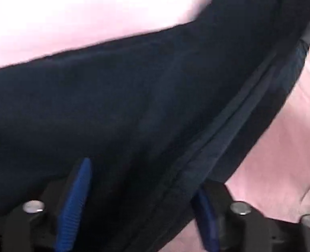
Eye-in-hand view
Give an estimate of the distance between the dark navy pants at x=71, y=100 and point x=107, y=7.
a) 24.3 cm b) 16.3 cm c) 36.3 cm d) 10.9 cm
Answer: b
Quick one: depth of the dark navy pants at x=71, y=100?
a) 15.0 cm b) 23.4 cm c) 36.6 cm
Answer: a
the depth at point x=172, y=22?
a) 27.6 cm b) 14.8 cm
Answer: a
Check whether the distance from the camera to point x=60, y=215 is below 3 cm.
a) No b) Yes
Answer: a
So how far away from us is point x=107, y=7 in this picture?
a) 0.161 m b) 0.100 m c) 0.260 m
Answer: c
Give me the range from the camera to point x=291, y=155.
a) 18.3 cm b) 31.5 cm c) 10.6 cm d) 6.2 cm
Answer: a
